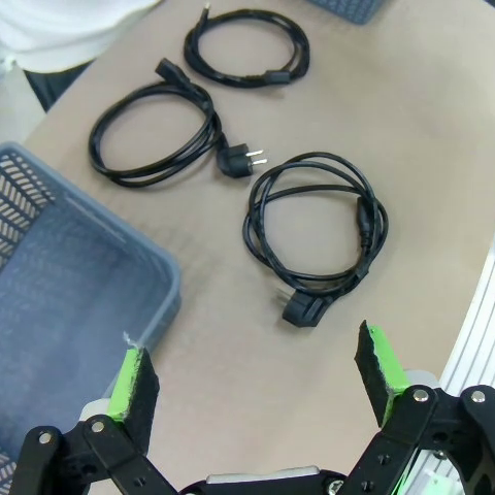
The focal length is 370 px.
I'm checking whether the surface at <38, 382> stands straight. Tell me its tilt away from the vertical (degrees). Around 89°.
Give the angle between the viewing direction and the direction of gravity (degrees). Around 14°.
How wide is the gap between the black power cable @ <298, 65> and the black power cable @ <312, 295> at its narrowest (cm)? Around 9.1 cm.
